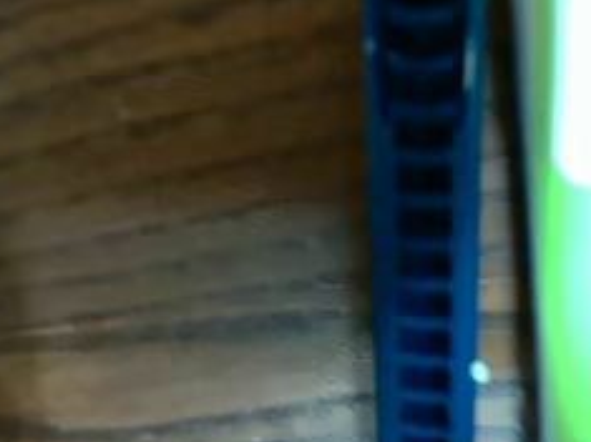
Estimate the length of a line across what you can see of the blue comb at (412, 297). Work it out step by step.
Actual size: about 1.1 cm
Edges: (373, 297), (479, 297)
Size in pixels = 479 - 373 = 106 px
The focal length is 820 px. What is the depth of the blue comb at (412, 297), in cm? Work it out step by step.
Distance = focal length * actual size / size in pixels = 820 * 1.1 / 106 = 8.5 cm
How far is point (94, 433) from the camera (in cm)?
10.1
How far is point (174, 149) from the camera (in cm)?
8.7
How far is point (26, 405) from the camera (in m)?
0.099
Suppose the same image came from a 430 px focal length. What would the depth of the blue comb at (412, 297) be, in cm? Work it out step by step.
Distance = focal length * actual size / size in pixels = 430 * 1.1 / 106 = 4.5 cm
